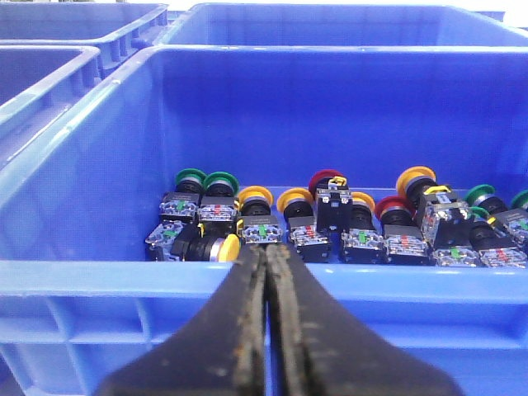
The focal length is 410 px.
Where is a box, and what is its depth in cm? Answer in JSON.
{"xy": [261, 25], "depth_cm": 66.4}
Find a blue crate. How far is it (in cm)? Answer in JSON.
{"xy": [270, 117], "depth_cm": 42.6}
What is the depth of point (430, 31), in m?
0.653
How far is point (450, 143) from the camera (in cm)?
43.9
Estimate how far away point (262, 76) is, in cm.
40.4
